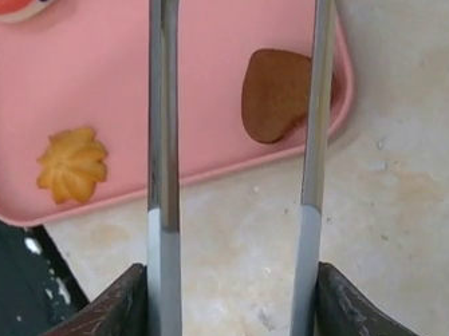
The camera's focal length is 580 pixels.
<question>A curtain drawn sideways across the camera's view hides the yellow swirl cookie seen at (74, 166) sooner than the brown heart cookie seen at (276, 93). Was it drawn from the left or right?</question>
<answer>Left.</answer>
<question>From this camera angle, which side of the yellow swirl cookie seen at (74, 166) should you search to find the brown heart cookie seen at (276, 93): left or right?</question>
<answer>Right.</answer>
